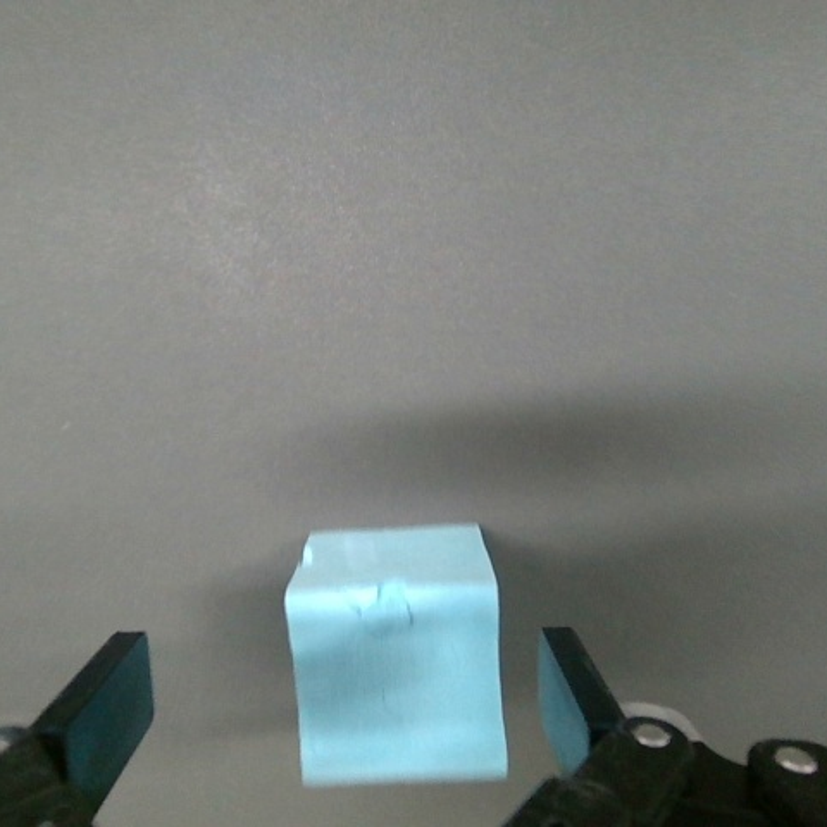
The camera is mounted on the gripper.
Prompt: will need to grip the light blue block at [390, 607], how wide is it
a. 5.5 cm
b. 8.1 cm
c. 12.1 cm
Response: a. 5.5 cm

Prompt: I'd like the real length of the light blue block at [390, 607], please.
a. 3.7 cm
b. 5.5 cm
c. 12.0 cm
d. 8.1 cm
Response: d. 8.1 cm

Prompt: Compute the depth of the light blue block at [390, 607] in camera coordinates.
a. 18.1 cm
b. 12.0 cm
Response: a. 18.1 cm

